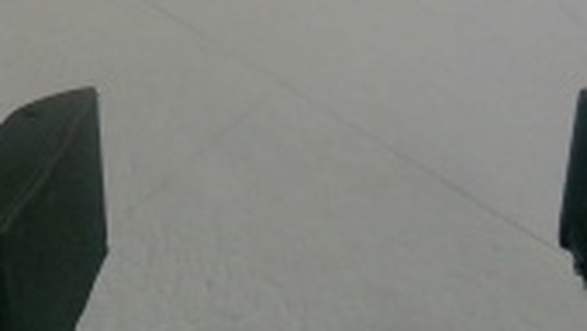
> Estimate the depth separation of the point at 436,253 relative to the point at 67,132. Reply in plain English.
The camera's distance to the point at 436,253 is greater than its distance to the point at 67,132 by 8.8 centimeters.
> What's the distance from my viewpoint to the point at 298,125? Reply in plain English.
Measured from the camera, the point at 298,125 is 19.5 centimeters away.
> The point at 1,163 — depth? Reply in plain English.
The point at 1,163 sits 8.0 centimeters from the camera.
> What is the distance between the point at 67,132 and the point at 1,163, measured point to point? Reply in plain English.
The direct distance between the point at 67,132 and the point at 1,163 works out to 0.9 centimeters.
